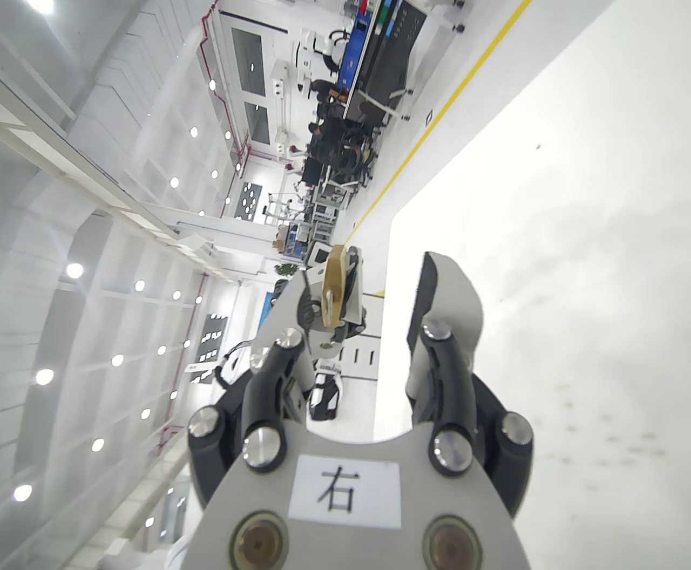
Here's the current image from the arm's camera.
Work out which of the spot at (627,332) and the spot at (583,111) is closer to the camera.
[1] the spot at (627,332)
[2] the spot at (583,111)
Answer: [1] the spot at (627,332)
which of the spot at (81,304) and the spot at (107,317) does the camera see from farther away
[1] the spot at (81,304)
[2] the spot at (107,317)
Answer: [2] the spot at (107,317)
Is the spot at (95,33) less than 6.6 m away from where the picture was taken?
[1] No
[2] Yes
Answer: [2] Yes
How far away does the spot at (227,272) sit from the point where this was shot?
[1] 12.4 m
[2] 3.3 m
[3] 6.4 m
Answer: [3] 6.4 m
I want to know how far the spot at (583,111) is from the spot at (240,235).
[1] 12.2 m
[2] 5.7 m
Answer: [2] 5.7 m
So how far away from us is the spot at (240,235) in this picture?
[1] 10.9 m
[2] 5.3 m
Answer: [2] 5.3 m
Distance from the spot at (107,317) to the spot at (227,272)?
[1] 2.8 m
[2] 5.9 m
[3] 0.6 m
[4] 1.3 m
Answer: [1] 2.8 m
